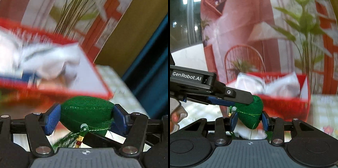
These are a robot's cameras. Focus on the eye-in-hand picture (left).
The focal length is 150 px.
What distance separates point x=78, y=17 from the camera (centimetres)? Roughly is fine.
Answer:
54
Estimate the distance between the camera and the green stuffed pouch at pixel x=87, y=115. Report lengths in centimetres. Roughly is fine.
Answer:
13
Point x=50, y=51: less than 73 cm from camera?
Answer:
Yep.
